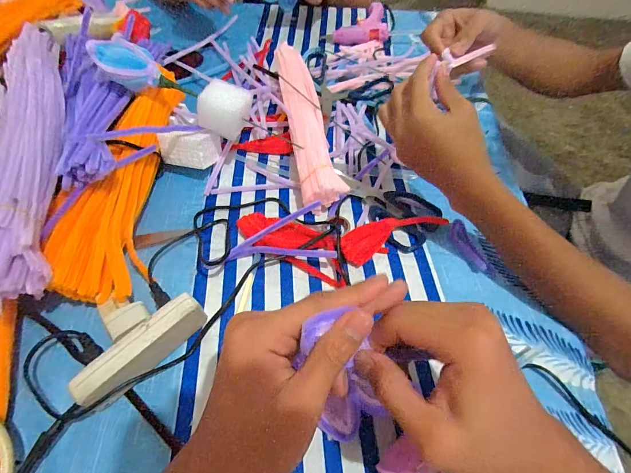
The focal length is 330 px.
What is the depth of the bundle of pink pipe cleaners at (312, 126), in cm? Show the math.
Opposite edges: (297, 50), (327, 207)
True size ≈ 22.2 cm
Apparent size = sqrt((327 - 297)^2 + (207 - 50)^2) = 160 px
Distance = focal length * true size / apparent size = 330 * 22.2 / 160 = 45.8 cm
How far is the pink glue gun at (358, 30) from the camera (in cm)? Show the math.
Opposite edges: (332, 33), (389, 32)
True size ≈ 10.8 cm
Apparent size = sqrt((389 - 332)^2 + (33 - 32)^2) = 57 px
Distance = focal length * true size / apparent size = 330 * 10.8 / 57 = 62.5 cm
